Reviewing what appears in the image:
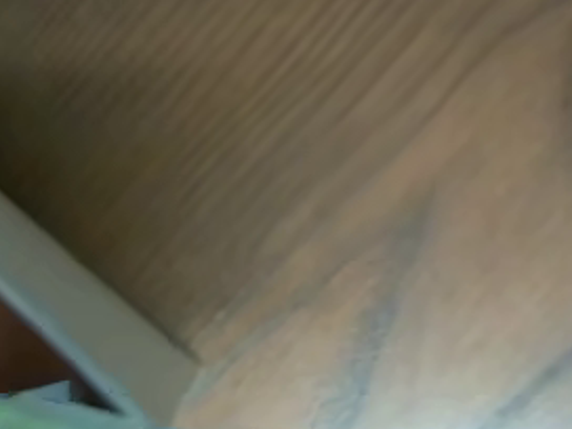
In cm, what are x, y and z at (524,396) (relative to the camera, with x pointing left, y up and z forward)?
(-6.8, -5.3, 21.0)

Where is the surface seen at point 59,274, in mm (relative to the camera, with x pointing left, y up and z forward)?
(58, -15, 170)

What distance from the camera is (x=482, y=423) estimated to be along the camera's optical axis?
8.21 inches

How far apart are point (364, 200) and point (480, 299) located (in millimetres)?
45

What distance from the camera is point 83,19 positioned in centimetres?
21.5

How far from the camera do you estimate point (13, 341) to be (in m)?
0.202

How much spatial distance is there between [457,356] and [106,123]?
128 mm

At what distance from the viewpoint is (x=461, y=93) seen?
0.219m

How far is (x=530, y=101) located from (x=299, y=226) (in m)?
0.079

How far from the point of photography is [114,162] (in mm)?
211

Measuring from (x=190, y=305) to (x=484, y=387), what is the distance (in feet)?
0.295

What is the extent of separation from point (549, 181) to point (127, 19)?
5.46 inches

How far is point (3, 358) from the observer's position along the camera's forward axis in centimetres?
20.1

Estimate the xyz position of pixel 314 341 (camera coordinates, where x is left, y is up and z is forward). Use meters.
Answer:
(-0.008, -0.038, 0.208)

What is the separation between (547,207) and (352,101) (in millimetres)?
65

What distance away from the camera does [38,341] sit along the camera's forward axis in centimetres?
20.3

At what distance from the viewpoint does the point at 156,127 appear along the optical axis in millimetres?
213

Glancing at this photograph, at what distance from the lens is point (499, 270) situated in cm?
21.3
